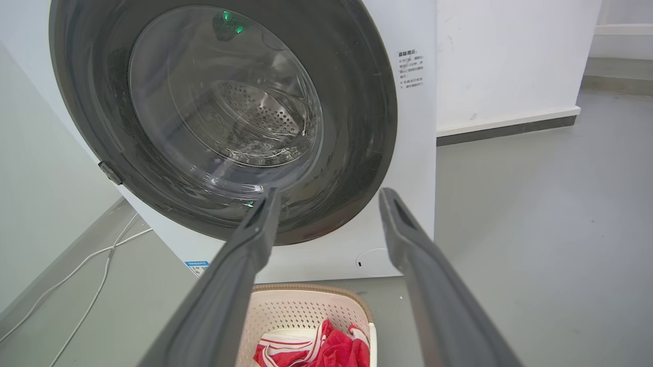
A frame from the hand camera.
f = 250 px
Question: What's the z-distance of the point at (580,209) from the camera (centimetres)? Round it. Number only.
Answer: 65

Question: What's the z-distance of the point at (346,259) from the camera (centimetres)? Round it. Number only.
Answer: 59

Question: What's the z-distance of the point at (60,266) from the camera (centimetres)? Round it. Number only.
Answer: 106

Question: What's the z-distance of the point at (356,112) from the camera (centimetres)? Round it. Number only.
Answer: 33

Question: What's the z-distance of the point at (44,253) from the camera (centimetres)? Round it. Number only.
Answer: 104

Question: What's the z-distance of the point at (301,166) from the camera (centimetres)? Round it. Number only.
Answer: 45

